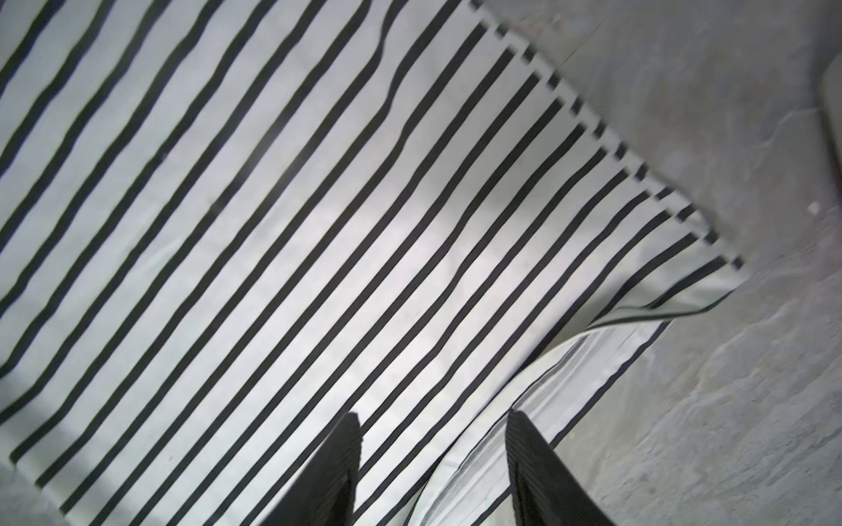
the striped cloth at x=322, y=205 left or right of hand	left
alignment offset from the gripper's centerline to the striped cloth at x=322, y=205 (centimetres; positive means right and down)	[-6, -4]
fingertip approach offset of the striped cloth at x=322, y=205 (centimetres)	10
